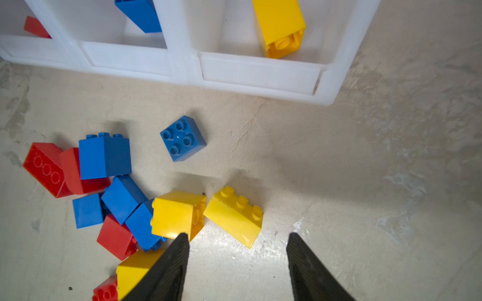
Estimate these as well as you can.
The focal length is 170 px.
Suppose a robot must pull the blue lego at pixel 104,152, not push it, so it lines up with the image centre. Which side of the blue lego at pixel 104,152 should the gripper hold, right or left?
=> right
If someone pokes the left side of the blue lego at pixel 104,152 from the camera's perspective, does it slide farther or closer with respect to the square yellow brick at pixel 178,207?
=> closer
